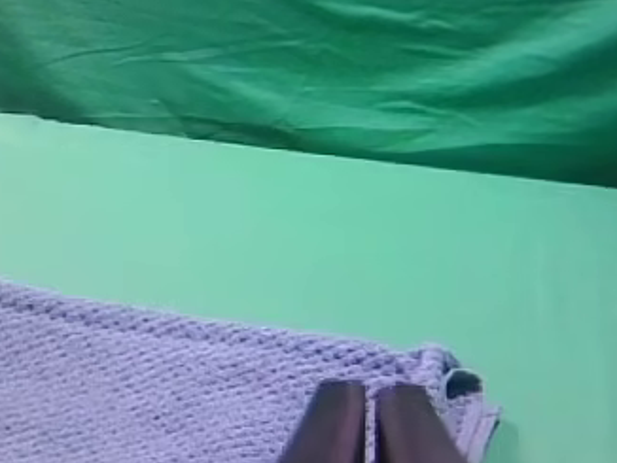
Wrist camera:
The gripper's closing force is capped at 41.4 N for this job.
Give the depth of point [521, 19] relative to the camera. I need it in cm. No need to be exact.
Approximately 76 centimeters.
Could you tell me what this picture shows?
A folded, textured pale lavender cloth lies on a light green surface with a darker green fabric behind it, and dark gripper fingertips show at the bottom edge.
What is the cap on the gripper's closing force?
41.4 N
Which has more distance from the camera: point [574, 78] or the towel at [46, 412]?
Point [574, 78].
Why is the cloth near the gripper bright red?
It isn't red; it's pale lavender.
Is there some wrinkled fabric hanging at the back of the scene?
Yes, there is.
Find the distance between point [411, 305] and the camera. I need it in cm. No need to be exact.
Approximately 62 centimeters.
